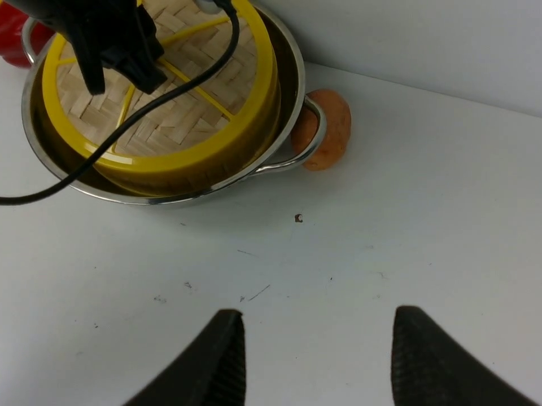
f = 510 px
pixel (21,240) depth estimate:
53 cm
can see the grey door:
no
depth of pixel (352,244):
51 cm
